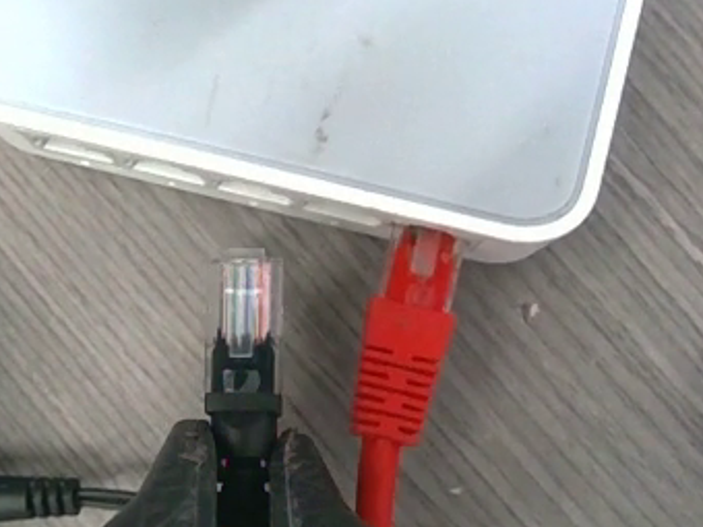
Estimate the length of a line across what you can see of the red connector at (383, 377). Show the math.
Real size ≈ 1.2 cm
Edges: (359, 370), (430, 391)
Apparent size = sqrt((430 - 359)^2 + (391 - 370)^2) = 74 px
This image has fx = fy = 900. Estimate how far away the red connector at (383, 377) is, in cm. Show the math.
Depth = focal length * real size / apparent size = 900 * 1.2 / 74 = 14.6 cm
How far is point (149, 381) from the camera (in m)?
0.165
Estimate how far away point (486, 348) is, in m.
0.161
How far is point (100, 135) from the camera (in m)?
0.136
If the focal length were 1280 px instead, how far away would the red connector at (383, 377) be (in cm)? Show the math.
Depth = focal length * real size / apparent size = 1280 * 1.2 / 74 = 20.8 cm
